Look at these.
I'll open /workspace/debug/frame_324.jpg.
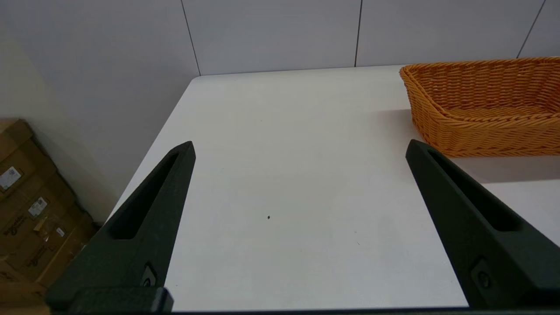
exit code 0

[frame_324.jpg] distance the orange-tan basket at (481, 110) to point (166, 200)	60 centimetres.
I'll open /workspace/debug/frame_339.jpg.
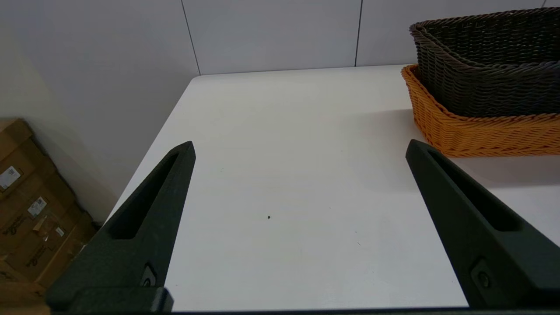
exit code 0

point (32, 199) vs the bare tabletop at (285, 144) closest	The bare tabletop at (285, 144).
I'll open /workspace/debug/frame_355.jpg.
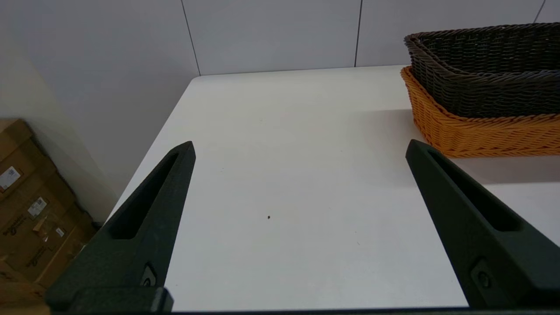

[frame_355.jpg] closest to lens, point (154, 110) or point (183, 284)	Point (183, 284).
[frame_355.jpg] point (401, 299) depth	28 centimetres.
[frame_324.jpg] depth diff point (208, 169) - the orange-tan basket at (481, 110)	-8 centimetres.
